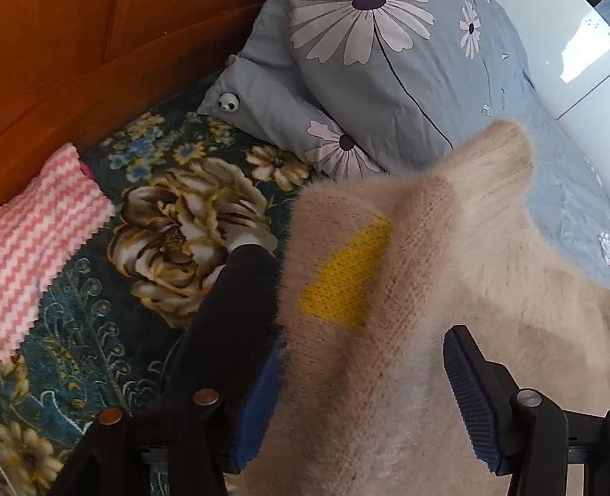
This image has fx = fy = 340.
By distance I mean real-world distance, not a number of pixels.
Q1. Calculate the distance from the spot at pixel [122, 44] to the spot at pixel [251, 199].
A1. The distance from the spot at pixel [122, 44] to the spot at pixel [251, 199] is 26.7 centimeters.

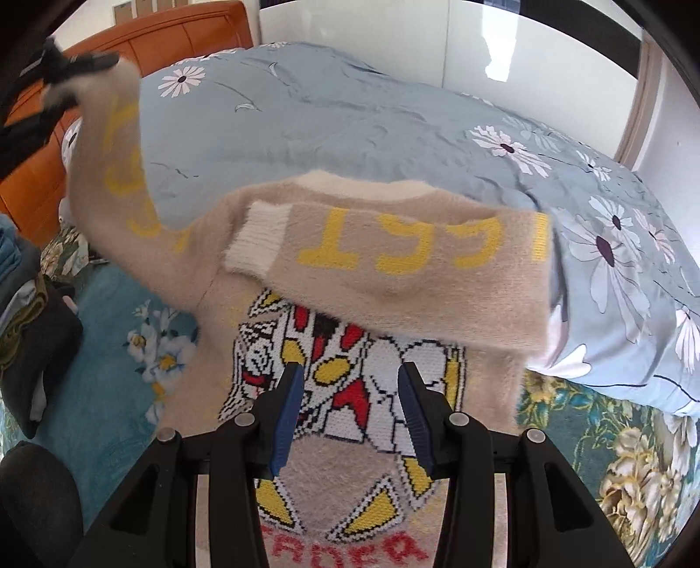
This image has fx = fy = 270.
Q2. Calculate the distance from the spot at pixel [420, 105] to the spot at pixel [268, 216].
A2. The distance from the spot at pixel [420, 105] to the spot at pixel [268, 216] is 65.7 centimeters.

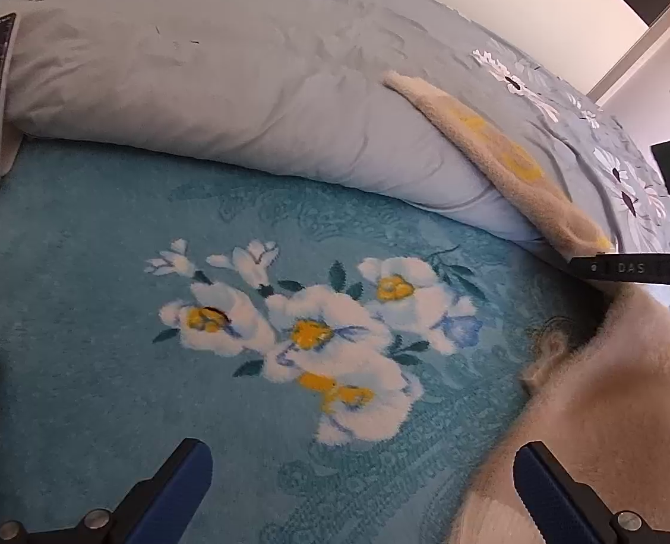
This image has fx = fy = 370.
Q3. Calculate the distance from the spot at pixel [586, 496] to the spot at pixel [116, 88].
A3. The distance from the spot at pixel [586, 496] to the spot at pixel [116, 88] is 35.9 centimeters.

